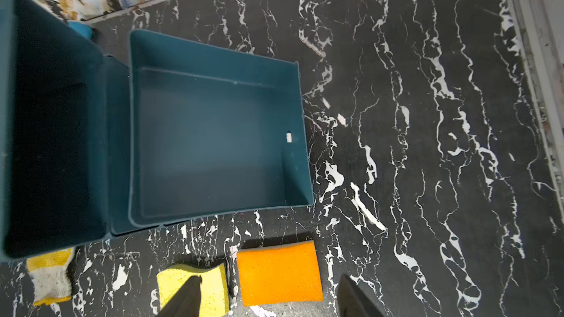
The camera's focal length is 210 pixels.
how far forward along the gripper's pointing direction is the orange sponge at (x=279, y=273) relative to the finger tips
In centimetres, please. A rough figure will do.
14cm

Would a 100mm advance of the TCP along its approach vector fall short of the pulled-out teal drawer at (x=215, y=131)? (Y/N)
Y

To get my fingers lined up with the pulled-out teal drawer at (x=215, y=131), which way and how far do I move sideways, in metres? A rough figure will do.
left 0.08m

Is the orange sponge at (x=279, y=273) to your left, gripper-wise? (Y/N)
N

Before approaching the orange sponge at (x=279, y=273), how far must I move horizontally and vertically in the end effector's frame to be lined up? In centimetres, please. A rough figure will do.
right 1cm, down 17cm

